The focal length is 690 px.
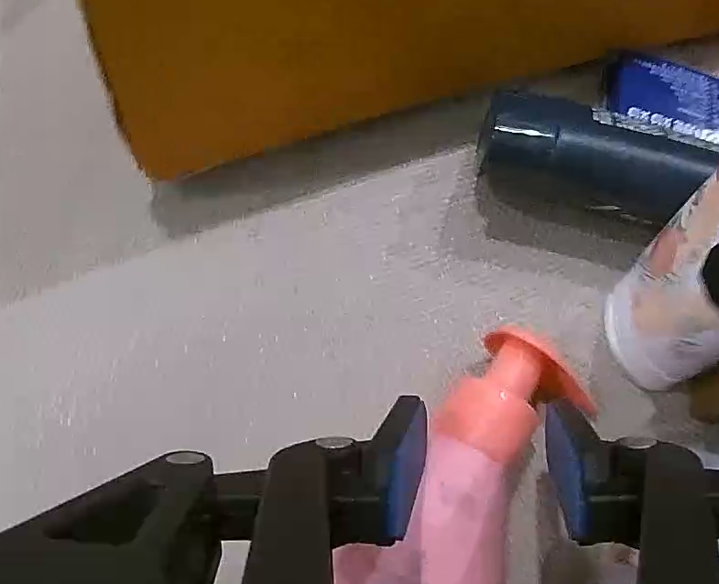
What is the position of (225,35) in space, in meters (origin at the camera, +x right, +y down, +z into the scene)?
(-0.038, -0.068, 0.174)

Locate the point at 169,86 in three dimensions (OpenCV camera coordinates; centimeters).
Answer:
(-5.5, -5.6, 18.1)

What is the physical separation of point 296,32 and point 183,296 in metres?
0.09

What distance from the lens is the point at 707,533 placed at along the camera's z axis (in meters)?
0.07

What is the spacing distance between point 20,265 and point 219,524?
154 millimetres

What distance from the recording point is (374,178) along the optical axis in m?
0.22

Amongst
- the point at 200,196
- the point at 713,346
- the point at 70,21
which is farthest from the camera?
the point at 70,21

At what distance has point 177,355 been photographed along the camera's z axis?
19.7 centimetres

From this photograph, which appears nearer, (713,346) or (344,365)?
(713,346)

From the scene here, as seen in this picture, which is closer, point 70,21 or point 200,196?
point 200,196

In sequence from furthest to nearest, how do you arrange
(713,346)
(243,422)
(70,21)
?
(70,21) → (243,422) → (713,346)

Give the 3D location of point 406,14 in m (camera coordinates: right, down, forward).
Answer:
(0.012, -0.081, 0.188)

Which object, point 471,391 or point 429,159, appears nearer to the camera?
point 471,391

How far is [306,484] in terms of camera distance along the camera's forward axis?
0.09m

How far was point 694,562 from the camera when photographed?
6.5cm

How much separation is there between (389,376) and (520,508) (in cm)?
5.2

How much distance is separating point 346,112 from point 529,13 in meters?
0.07

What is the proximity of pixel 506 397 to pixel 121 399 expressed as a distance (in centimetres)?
11.0

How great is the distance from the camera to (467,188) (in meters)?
0.22

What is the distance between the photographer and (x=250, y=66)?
18.6 centimetres

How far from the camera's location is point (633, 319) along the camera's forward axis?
0.575 ft

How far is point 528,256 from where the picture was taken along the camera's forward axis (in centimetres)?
20.9

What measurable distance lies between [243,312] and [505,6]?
0.12 meters
